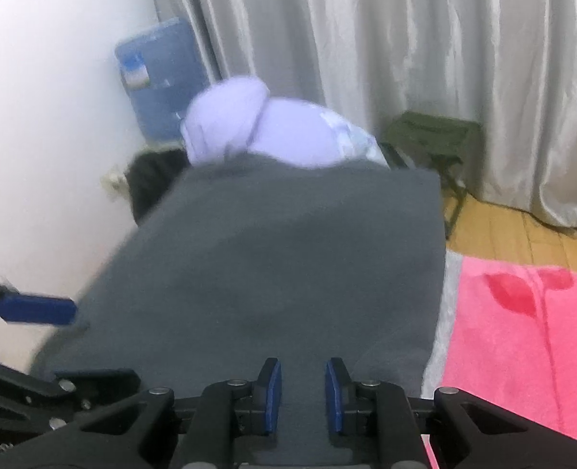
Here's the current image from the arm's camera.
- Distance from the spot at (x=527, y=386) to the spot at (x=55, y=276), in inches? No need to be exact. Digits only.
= 43
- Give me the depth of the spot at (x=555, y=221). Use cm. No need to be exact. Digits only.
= 98
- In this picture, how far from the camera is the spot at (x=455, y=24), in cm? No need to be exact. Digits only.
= 85
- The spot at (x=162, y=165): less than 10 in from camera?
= No.
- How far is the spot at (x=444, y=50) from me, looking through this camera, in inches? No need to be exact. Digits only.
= 36
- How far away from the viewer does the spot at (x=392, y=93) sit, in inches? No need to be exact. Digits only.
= 43
